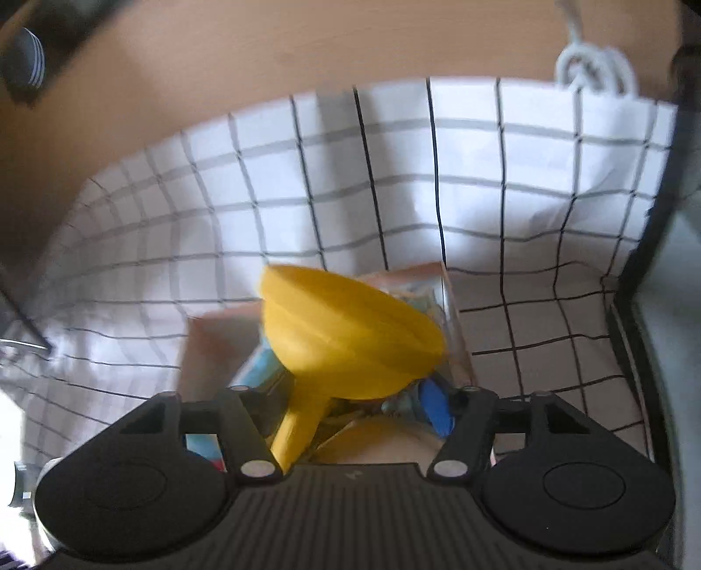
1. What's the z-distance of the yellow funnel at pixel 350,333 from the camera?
4.5 inches
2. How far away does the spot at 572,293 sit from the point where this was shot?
9.2 inches
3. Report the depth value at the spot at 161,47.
6.0 inches
